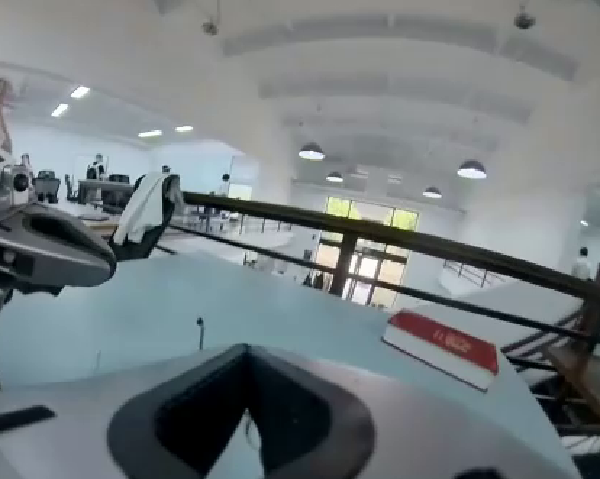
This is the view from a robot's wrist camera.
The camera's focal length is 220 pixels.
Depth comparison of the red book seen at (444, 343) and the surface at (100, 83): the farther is the surface at (100, 83).
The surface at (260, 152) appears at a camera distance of 5.1 m.
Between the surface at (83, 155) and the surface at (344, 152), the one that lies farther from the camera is the surface at (344, 152).
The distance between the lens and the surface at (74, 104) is 2.7 m.
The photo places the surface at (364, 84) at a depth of 4.0 m.
